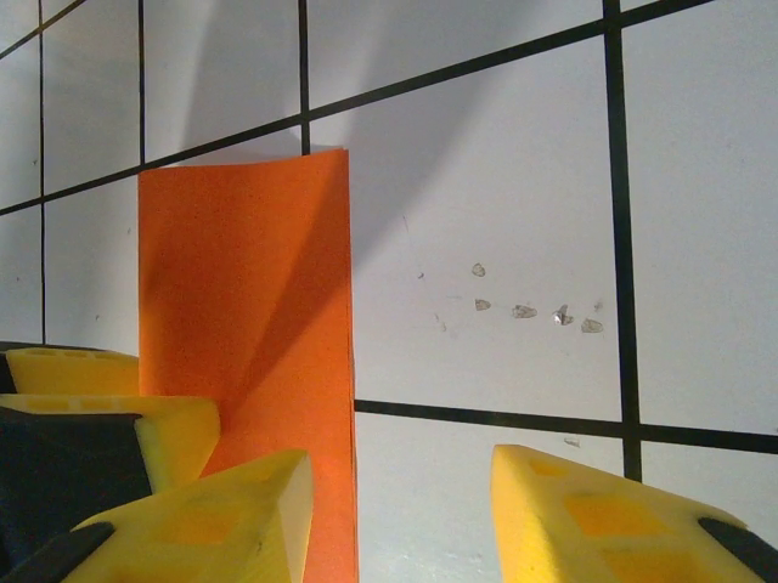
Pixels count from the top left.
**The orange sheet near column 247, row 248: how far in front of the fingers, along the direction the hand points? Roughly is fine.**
Approximately 10 cm

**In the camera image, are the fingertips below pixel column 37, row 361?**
Yes

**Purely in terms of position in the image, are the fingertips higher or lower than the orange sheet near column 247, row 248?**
Lower

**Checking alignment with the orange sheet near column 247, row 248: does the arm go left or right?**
Left

